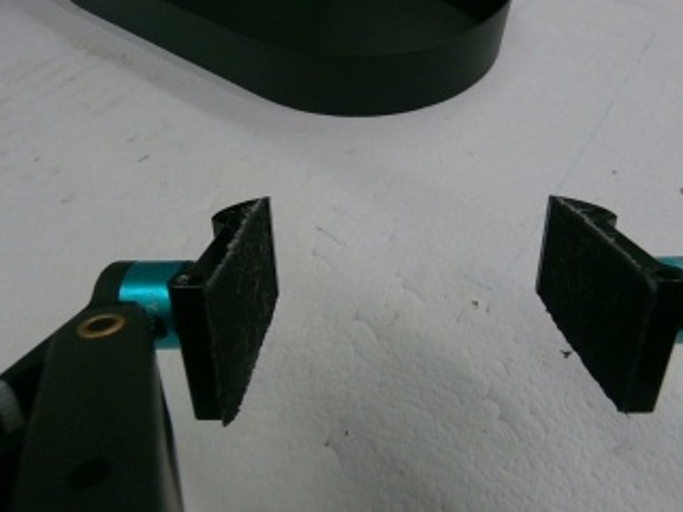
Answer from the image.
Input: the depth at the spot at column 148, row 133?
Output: 8.1 in
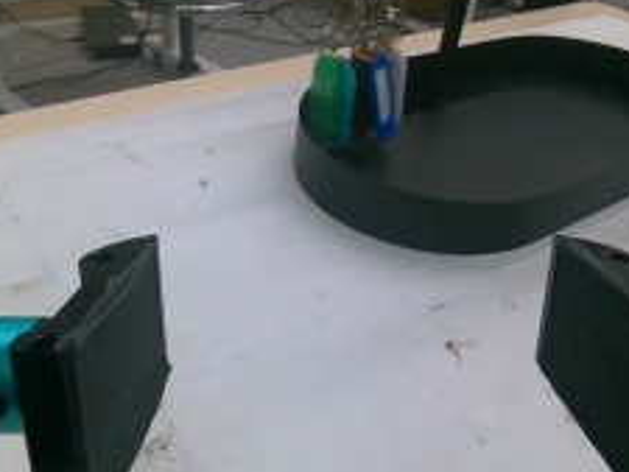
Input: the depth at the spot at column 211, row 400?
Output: 8.2 in
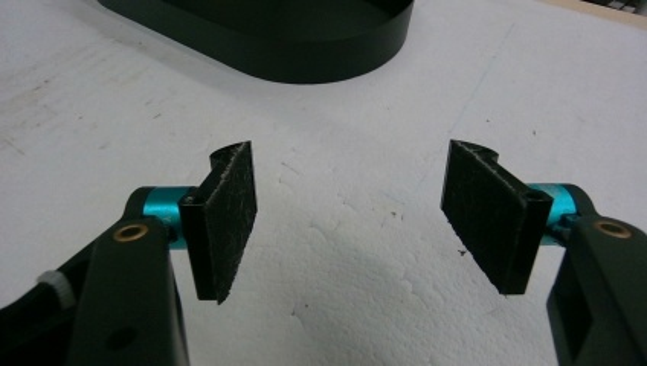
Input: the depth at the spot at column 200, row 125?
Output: 7.4 in
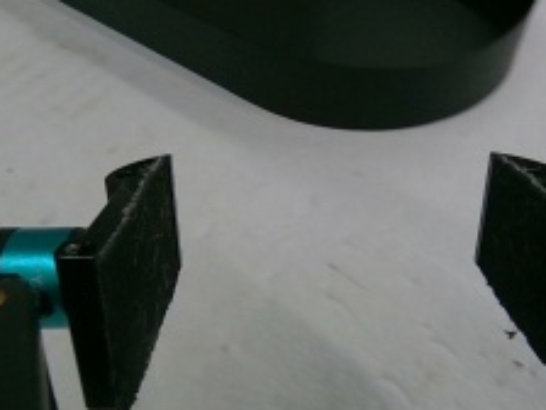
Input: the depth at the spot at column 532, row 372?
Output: 5.7 in
